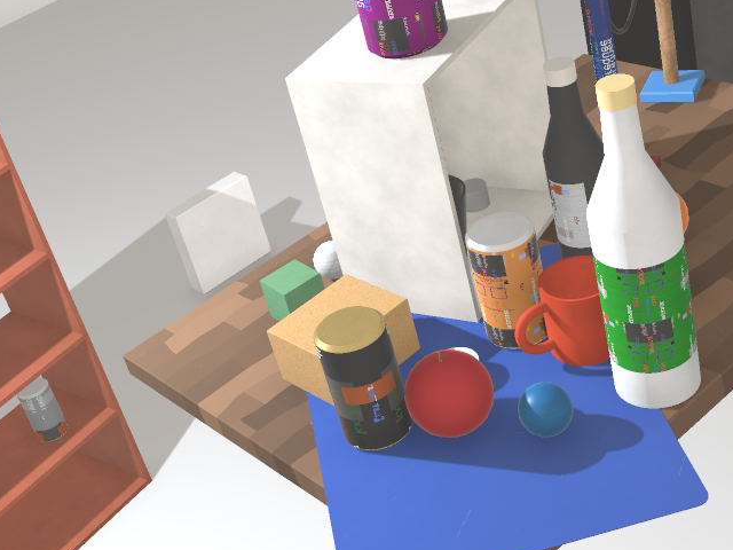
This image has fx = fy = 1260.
(1) Tell me the distance between the point at (x=302, y=503) and the bottle at (x=640, y=261). Reply in plain English.
Solution: Around 161.6 centimeters, point to point.
(2) Tell me how far into the scene the cylinder at (x=477, y=195) sits, measured from the camera. Reply in plain English.
Solution: The depth is 143.8 centimeters.
(3) Camera distance of the can at (x=506, y=275)? Reply in plain English.
Solution: It's about 118.0 centimeters away.
